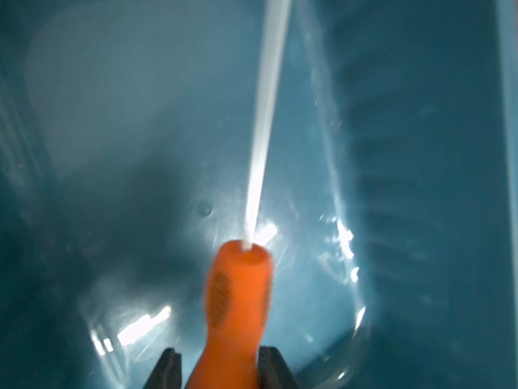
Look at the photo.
left or right of the gripper, the teal storage box at (508, 167)? Answer: right
How far must the end effector move forward until its tips are level with the teal storage box at (508, 167) (cm)? Answer: 1.2
